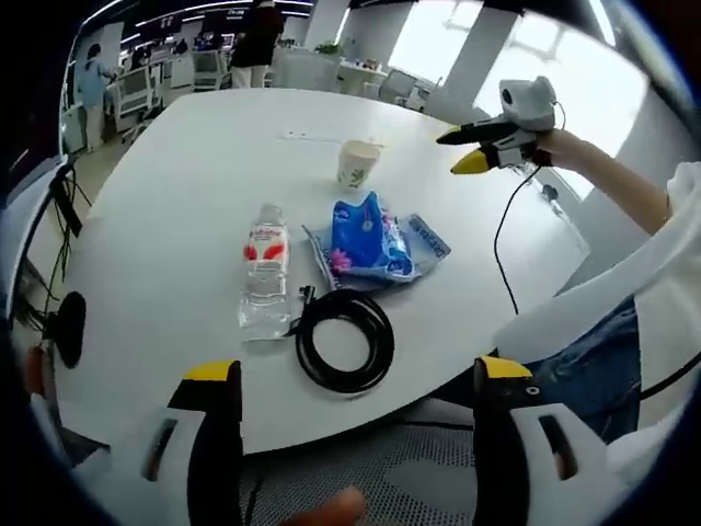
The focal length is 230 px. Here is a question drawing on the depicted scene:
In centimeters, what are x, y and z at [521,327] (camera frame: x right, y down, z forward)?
(30.6, 12.4, 34.1)

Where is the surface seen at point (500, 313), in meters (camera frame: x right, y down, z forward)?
(0.249, 0.093, 0.343)

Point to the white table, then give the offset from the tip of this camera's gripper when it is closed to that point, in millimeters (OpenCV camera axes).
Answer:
(175, 209), offset (-287, -131, 152)

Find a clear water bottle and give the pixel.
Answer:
(263,279)

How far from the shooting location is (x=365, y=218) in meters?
0.33

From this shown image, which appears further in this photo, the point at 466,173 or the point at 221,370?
the point at 466,173

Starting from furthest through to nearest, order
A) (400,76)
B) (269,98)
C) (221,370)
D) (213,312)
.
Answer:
(400,76) > (269,98) > (213,312) > (221,370)

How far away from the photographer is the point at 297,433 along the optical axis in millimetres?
172

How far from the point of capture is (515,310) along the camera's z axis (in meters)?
0.36

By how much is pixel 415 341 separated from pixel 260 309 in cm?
18.7

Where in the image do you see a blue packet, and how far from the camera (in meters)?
(372, 242), 0.300 meters

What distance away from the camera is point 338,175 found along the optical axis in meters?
0.39

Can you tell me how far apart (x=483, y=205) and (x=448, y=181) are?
124mm

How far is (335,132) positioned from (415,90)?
2.84 metres

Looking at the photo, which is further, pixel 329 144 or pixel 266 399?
pixel 329 144

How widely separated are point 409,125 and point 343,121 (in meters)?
0.35

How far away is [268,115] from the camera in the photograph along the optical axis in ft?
1.84

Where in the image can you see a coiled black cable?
[345, 339]

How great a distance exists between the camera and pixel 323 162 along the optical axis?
1.500 feet

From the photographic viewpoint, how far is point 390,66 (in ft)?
10.63

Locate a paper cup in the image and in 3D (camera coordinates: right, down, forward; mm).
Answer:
(357,164), at (-1, -159, 362)

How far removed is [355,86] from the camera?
2.82 meters
